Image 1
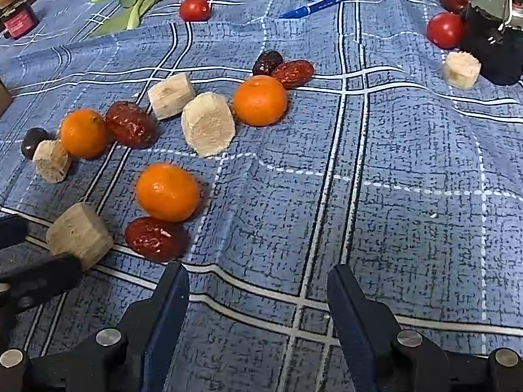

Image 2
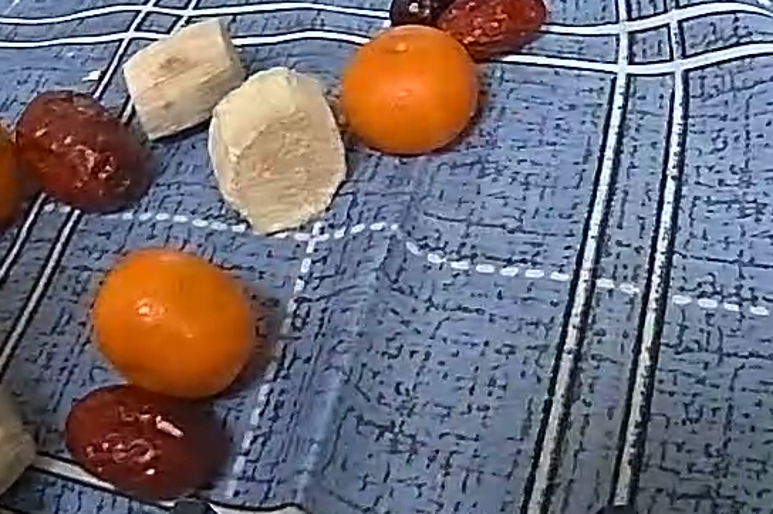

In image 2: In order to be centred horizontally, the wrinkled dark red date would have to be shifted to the right.
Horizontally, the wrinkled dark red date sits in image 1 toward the left.
